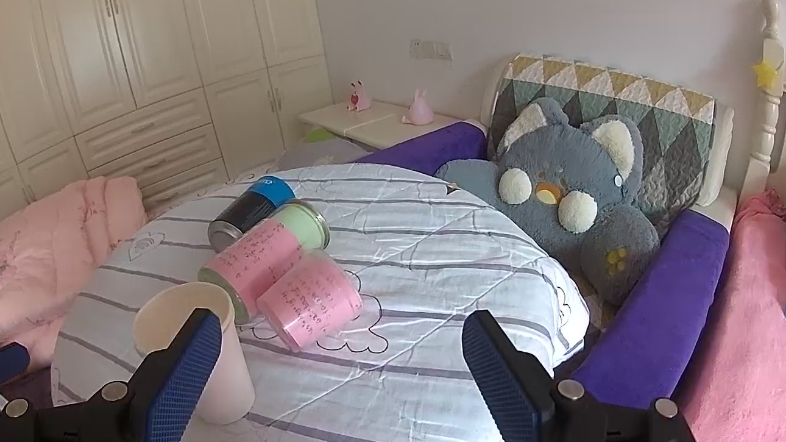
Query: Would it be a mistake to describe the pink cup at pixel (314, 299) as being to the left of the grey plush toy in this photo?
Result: no
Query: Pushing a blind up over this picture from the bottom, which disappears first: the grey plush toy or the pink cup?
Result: the pink cup
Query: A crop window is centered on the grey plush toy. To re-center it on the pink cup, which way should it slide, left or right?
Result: left
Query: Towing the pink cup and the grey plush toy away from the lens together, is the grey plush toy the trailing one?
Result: no
